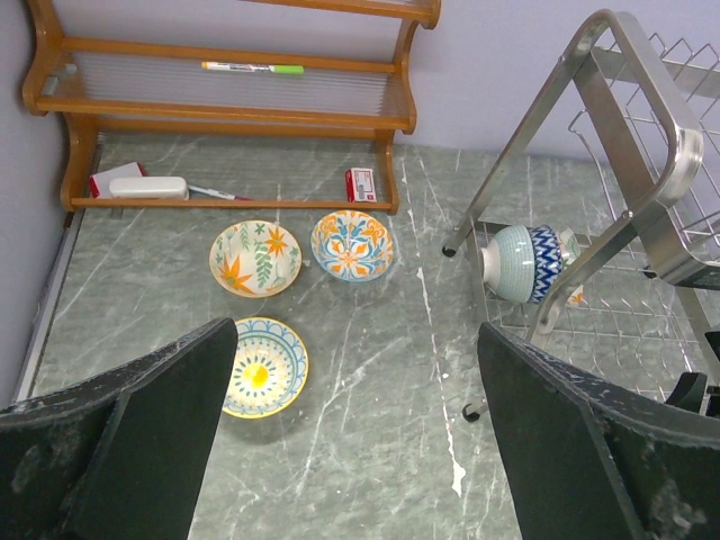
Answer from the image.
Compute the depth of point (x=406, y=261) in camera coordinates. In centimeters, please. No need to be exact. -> 70 cm
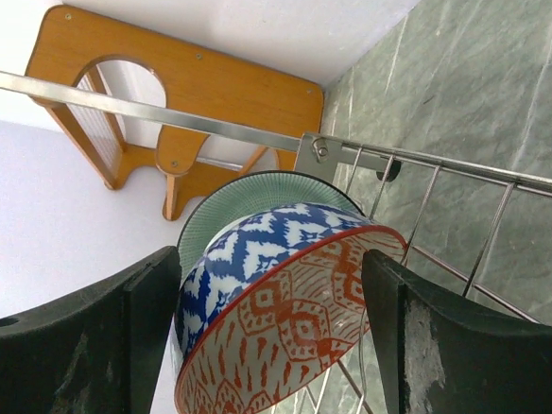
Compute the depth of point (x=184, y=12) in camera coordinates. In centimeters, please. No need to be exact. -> 36 cm
